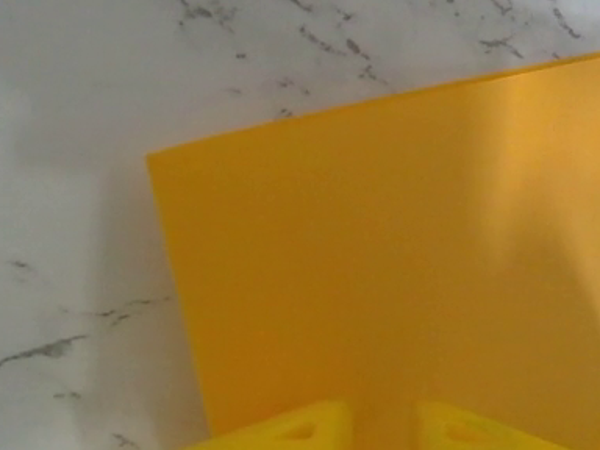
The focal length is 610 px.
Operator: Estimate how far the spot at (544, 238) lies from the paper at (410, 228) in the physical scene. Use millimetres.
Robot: 33 millimetres.
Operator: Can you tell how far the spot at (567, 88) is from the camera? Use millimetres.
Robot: 108 millimetres.
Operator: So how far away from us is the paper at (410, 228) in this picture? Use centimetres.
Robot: 9.6 centimetres.
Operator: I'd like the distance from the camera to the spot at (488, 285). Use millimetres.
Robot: 106 millimetres.
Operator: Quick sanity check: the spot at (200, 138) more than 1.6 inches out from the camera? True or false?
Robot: True.
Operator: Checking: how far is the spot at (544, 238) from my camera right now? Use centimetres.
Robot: 11.1 centimetres.
